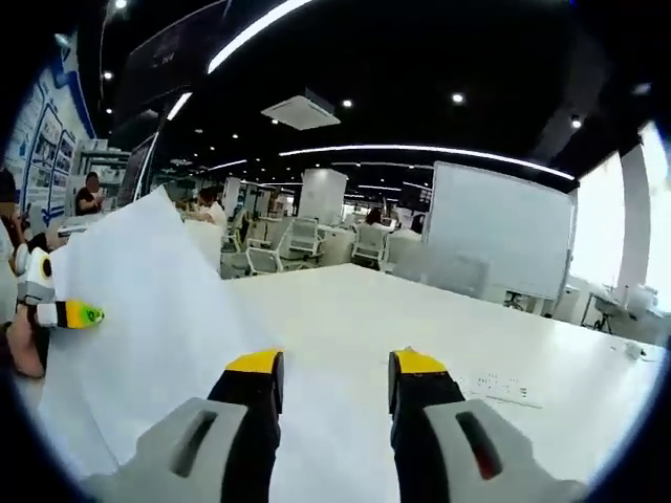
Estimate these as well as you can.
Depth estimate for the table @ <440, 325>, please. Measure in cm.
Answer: 47.5 cm
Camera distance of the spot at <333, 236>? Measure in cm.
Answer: 371.7 cm
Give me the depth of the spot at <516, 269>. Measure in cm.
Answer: 85.5 cm
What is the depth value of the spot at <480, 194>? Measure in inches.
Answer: 36.5 in
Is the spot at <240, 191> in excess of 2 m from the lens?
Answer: Yes
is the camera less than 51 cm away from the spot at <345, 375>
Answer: Yes
